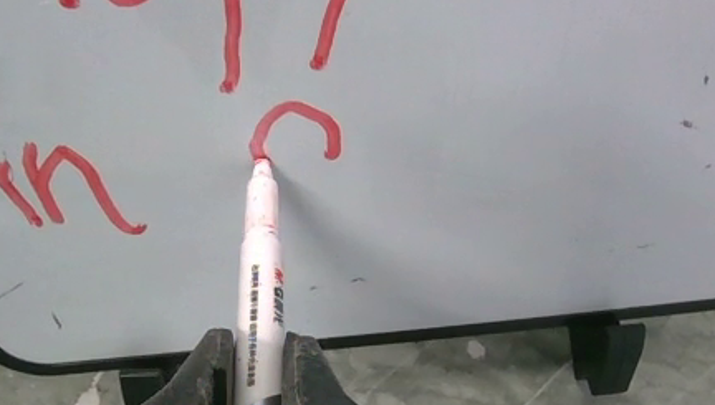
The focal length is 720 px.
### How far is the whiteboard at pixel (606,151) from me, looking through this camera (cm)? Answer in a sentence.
The camera sees the whiteboard at pixel (606,151) at a depth of 20.4 cm.

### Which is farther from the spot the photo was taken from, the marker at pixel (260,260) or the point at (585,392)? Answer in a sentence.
Depth comparison of the marker at pixel (260,260) and the point at (585,392): the farther is the point at (585,392).

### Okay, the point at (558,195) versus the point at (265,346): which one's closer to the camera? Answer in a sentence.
Between the point at (558,195) and the point at (265,346), the one more in the foreground is the point at (265,346).

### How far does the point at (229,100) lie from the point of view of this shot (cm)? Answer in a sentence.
The point at (229,100) lies at roughly 17.4 cm from the camera.

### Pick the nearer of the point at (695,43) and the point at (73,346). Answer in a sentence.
Between the point at (695,43) and the point at (73,346), the one more in the foreground is the point at (695,43).

